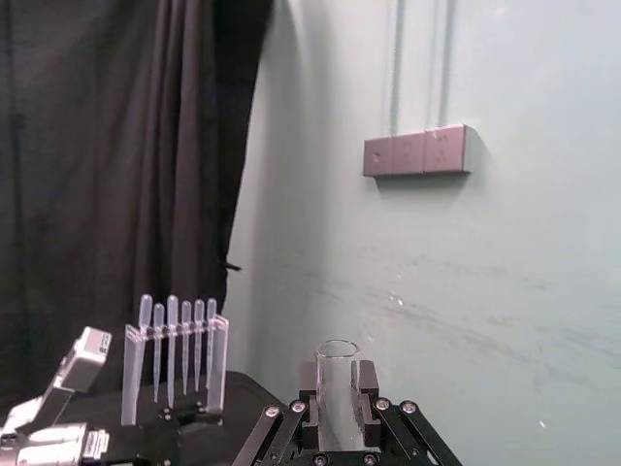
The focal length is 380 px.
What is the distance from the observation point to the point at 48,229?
1.075 metres

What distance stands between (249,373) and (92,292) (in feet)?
2.051

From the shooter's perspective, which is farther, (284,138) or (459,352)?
(284,138)

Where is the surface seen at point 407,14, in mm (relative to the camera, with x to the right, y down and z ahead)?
(221, -536, 903)

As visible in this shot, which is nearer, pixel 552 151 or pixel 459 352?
pixel 552 151

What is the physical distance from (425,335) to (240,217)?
94.9cm

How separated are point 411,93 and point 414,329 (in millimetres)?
541

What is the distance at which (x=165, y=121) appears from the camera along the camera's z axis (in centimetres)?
105.9

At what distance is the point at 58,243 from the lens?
108.9 cm

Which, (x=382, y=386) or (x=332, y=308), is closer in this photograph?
(x=382, y=386)

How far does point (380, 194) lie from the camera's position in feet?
3.124

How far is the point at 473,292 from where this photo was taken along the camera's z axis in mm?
745

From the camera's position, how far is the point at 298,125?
1.252 m

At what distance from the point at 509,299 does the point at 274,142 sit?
95.6cm

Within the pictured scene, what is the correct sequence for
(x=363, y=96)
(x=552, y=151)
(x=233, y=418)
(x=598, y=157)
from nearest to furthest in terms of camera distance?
(x=598, y=157) → (x=552, y=151) → (x=233, y=418) → (x=363, y=96)

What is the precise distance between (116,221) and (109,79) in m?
0.418

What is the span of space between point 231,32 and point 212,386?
3.627 ft

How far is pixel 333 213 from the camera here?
1.094m

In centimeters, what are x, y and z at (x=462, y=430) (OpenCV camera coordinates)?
(29.4, 38.0, 75.2)

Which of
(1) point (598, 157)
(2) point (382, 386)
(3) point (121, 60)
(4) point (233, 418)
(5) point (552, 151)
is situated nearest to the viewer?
(1) point (598, 157)

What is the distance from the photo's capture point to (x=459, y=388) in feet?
2.491

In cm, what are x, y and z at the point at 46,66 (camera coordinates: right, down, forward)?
(-73.1, -47.1, 103.2)

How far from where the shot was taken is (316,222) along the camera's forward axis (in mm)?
1151
